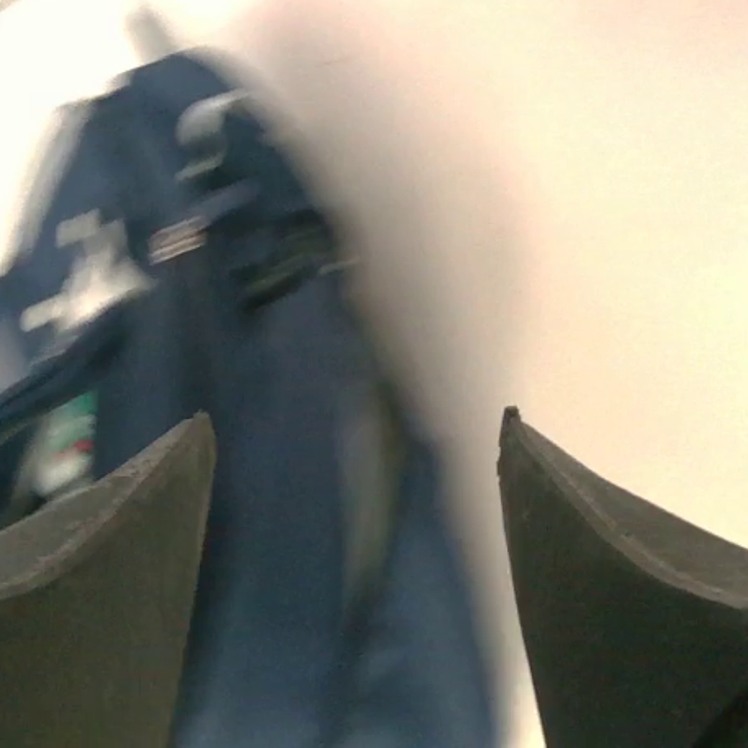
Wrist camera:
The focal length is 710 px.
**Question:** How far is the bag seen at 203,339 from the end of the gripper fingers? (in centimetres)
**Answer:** 12.9 cm

